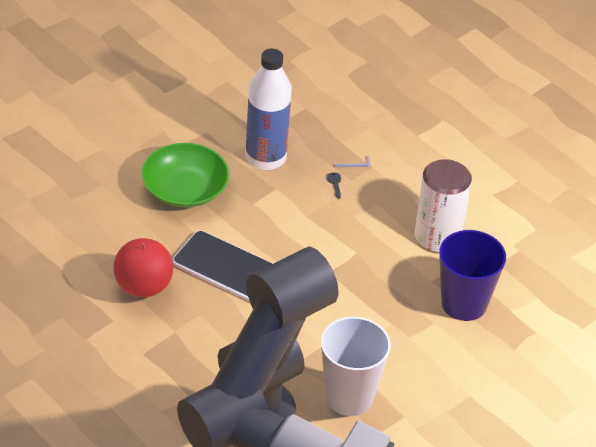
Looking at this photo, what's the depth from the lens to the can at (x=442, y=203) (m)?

approx. 2.77 metres

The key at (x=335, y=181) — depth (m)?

approx. 2.93 metres

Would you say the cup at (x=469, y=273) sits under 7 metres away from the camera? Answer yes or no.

yes

